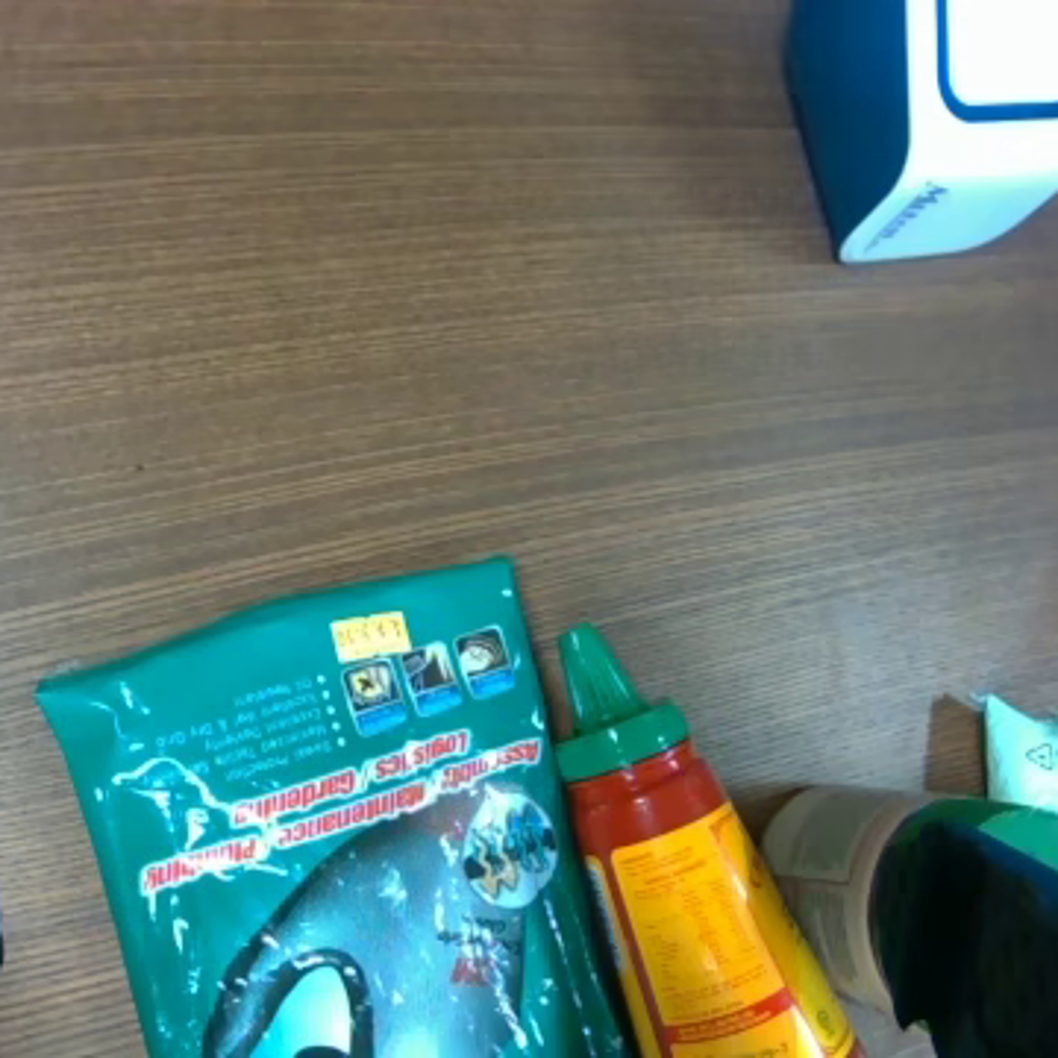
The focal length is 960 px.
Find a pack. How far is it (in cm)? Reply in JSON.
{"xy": [310, 753], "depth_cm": 26.2}
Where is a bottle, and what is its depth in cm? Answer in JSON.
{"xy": [715, 959], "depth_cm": 25.5}
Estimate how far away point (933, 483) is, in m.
0.368
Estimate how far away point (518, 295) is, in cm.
33.1
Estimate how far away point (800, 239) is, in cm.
37.1
